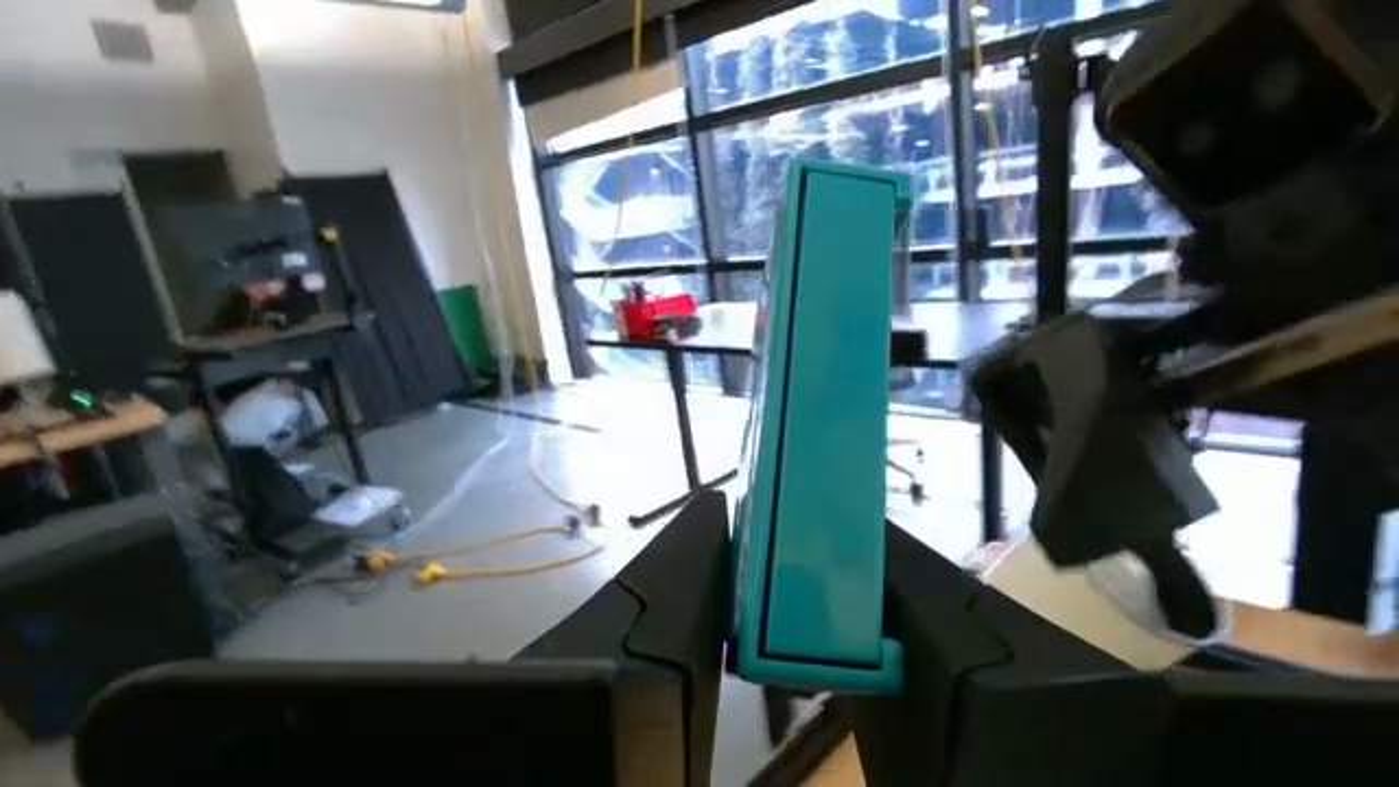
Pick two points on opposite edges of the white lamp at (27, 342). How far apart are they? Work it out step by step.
True span ≈ 23.8 cm
Edges: (27, 304), (27, 381)
Span in pixels = 381 - 304 = 77 px
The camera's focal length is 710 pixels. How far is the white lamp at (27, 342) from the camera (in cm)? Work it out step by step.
Distance from the camera = focal length * true span / span in pixels = 710 * 23.8 / 77 = 219.5 cm
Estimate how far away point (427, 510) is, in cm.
339.1
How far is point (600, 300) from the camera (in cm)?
508.8
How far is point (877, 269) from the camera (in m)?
0.082
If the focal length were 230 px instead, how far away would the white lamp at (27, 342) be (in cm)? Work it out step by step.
Distance from the camera = focal length * true span / span in pixels = 230 * 23.8 / 77 = 71.1 cm
